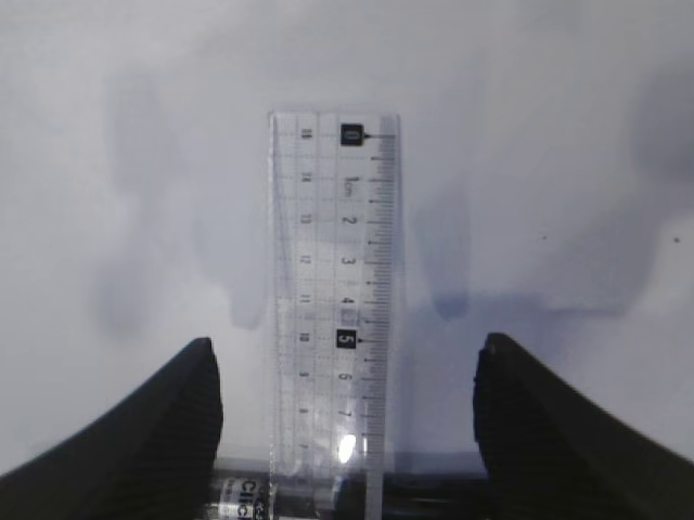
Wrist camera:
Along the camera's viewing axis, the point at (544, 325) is 13.3 cm out.
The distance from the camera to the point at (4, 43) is 12.5 cm.
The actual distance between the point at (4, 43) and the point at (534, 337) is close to 14.5 cm.
